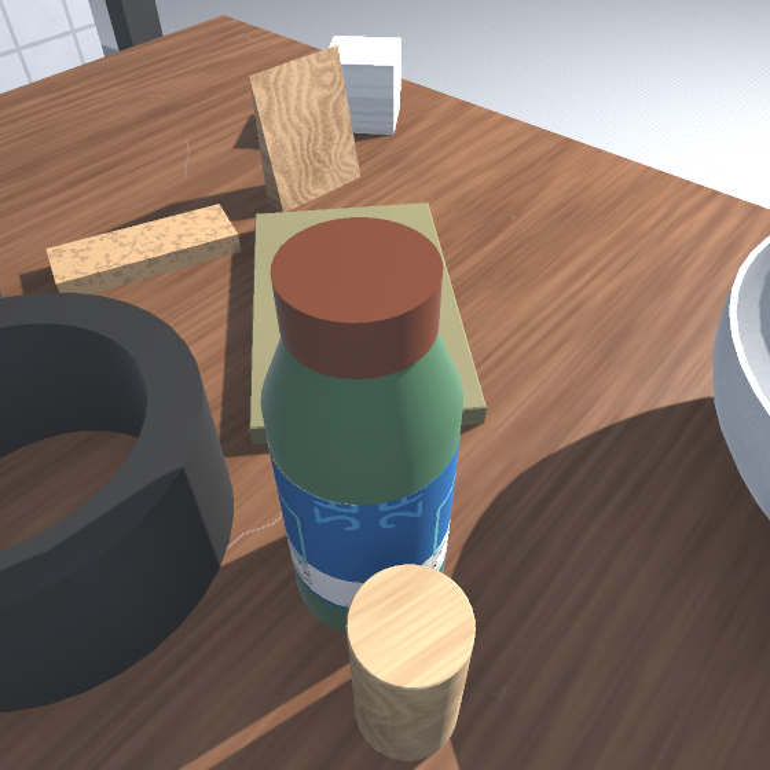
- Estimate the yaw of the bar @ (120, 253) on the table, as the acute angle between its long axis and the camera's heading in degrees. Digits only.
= 64
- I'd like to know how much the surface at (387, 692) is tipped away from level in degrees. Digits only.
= 90
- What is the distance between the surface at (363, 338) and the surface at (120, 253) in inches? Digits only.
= 8.2
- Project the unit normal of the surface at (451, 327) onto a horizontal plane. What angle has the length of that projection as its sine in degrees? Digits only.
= 0
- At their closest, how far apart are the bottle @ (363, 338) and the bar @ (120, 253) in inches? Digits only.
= 5.5
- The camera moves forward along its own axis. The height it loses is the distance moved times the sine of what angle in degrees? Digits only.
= 47
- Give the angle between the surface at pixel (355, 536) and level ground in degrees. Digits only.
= 90
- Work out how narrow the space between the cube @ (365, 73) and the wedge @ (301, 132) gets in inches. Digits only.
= 1.5
